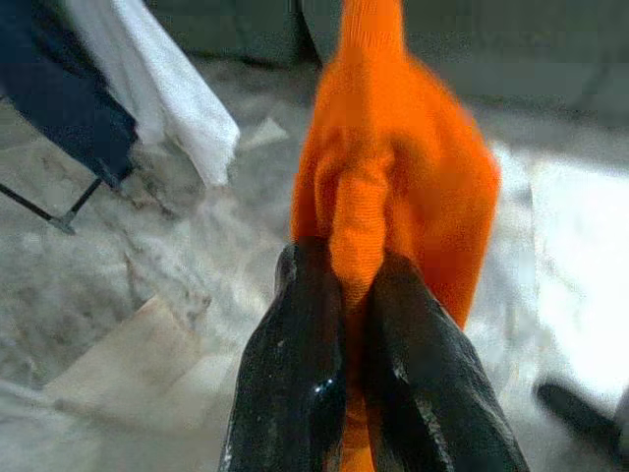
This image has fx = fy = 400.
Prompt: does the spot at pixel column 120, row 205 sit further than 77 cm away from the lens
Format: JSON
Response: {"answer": true}

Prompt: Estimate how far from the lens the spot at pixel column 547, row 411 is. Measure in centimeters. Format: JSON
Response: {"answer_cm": 67.3}

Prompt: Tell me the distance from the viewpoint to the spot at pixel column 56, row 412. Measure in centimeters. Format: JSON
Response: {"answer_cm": 80.7}

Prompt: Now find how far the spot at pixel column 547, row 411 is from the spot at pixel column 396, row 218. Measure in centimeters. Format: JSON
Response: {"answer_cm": 76.3}

